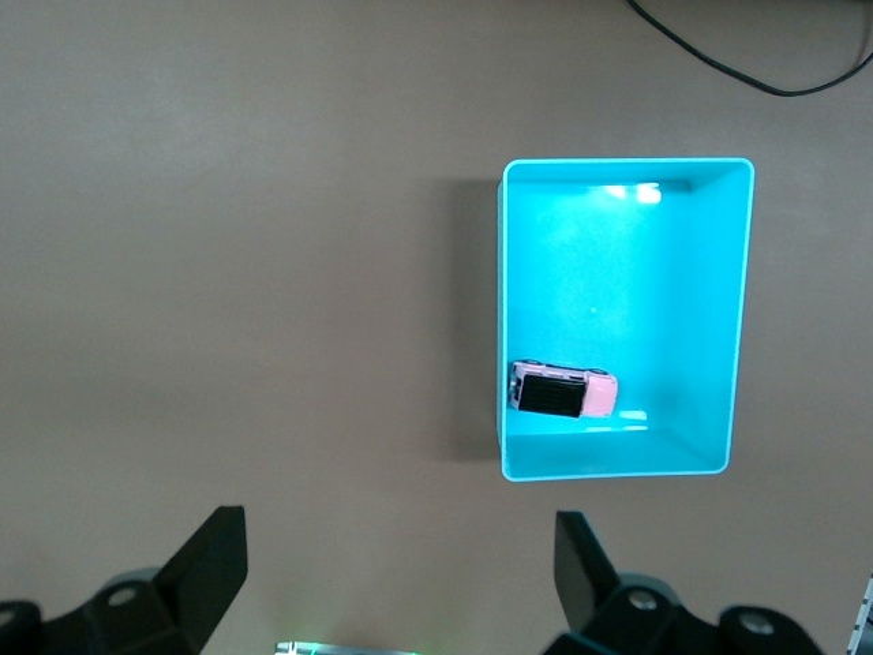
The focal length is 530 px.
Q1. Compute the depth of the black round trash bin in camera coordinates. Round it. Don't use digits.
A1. black round trash bin not visible

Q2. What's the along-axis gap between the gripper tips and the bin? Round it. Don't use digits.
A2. thirteen inches

